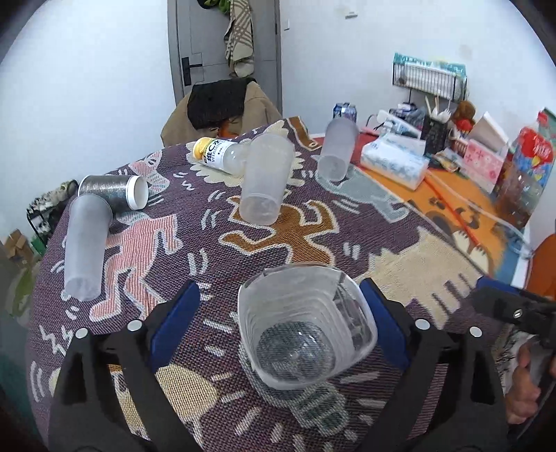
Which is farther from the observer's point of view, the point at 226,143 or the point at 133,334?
the point at 226,143

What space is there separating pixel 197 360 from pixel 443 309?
0.887 ft

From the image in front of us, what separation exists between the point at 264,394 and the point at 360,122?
1.24m

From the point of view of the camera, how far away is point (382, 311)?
82mm

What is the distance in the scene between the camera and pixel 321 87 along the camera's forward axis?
1.20 m

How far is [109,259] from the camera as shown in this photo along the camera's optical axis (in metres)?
0.24

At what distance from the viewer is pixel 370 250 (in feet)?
0.84

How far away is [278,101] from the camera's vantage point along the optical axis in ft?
5.57

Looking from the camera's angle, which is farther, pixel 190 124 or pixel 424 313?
pixel 190 124

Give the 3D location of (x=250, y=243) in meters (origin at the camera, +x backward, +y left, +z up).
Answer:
(-0.271, 0.036, -0.026)

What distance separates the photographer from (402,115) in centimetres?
61.9

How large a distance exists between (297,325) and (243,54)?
5.477 feet

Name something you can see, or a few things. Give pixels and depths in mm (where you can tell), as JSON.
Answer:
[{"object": "clear plastic cup", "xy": [306, 327]}, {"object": "patterned tablecloth", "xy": [195, 250], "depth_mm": 264}, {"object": "tissue pack", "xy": [393, 163], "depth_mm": 377}, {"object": "silver can", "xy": [111, 191], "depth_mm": 287}, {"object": "bottle", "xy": [219, 153], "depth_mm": 382}]

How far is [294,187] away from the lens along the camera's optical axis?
1.216 feet

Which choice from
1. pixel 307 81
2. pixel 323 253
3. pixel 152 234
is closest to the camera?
pixel 323 253

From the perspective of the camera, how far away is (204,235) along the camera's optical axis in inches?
11.21

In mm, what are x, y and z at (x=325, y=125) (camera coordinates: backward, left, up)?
(-1336, -323, 669)

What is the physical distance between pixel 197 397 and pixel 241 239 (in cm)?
19.9
